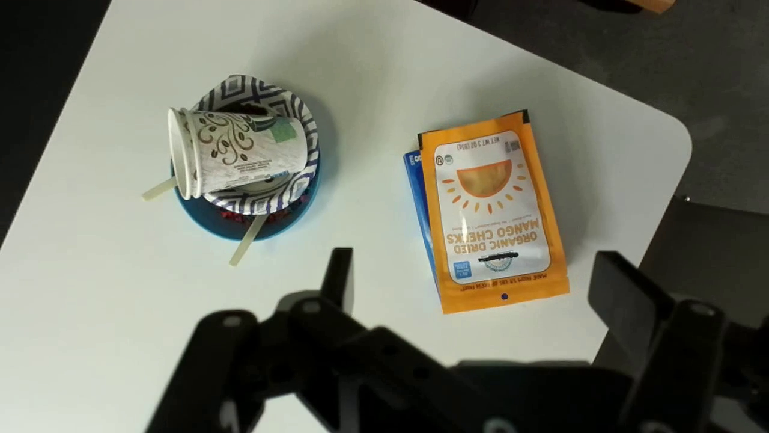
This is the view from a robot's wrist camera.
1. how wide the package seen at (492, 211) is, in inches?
Roughly 5.4 inches.
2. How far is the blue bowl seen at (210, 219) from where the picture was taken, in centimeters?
Roughly 50.4 centimeters from the viewpoint.
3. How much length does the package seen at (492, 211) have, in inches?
I'd put the package seen at (492, 211) at 8.3 inches.
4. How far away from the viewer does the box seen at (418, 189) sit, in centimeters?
52.4 centimeters.
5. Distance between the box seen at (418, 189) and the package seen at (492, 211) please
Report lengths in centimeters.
My estimate is 9.1 centimeters.
